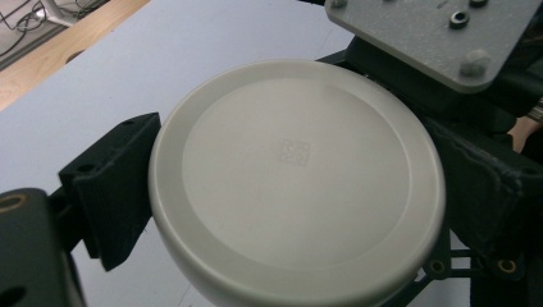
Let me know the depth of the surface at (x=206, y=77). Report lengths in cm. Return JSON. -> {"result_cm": 35.1}
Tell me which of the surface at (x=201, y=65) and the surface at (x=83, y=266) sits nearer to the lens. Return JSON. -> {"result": "surface at (x=83, y=266)"}
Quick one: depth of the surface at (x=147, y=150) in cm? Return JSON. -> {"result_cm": 8.3}
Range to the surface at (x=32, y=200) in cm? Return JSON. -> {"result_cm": 6.3}
